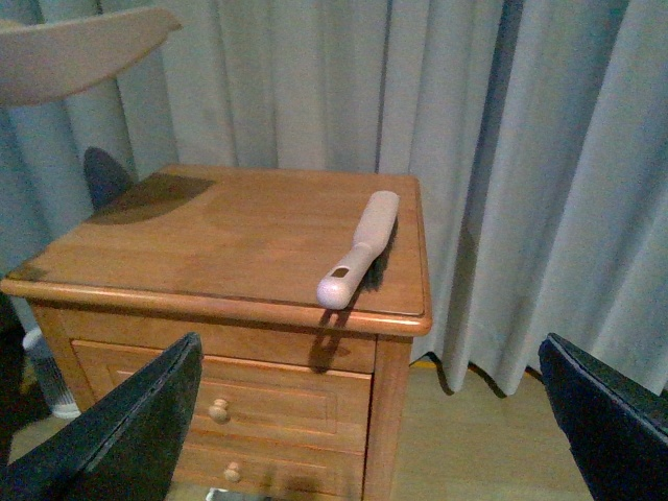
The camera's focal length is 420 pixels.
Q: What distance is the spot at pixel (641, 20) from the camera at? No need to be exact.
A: Seen from the camera, the spot at pixel (641, 20) lies at a depth of 56 centimeters.
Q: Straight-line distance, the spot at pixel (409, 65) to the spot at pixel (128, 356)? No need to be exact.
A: The Euclidean distance from the spot at pixel (409, 65) to the spot at pixel (128, 356) measures 60 centimeters.
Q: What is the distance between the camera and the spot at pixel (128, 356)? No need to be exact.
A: As far as I can tell, the spot at pixel (128, 356) is 52 centimeters from the camera.
